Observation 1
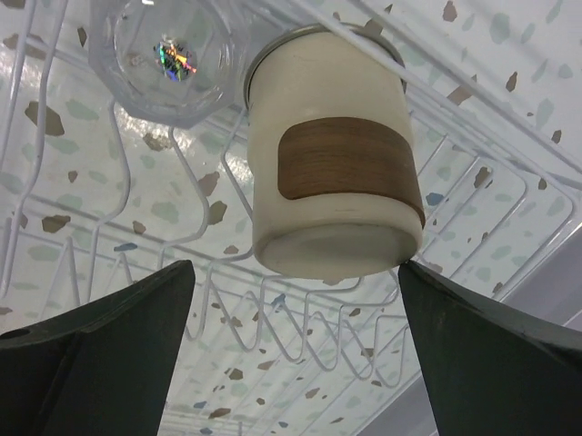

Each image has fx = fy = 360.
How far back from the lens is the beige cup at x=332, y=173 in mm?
111 millimeters
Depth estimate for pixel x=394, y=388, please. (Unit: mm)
413 millimeters
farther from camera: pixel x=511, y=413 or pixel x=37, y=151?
pixel x=37, y=151
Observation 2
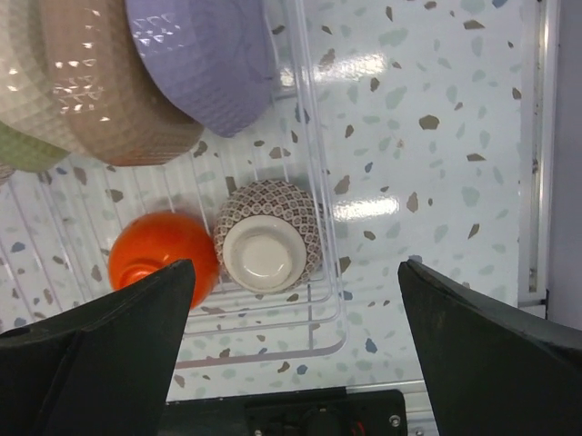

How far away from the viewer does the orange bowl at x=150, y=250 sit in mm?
326 millimeters
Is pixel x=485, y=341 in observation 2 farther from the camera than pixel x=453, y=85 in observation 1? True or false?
false
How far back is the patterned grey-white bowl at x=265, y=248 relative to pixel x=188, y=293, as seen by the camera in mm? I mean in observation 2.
158 millimeters
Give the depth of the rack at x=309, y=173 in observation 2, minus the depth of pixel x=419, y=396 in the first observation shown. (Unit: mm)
-98 millimeters
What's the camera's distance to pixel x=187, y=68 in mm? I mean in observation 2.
210 millimeters
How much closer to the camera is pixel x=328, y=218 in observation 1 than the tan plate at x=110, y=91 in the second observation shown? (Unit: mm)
97 millimeters
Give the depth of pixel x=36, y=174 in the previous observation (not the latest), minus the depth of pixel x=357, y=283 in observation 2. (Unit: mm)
-182 millimeters
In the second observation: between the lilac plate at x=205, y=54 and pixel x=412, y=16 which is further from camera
pixel x=412, y=16
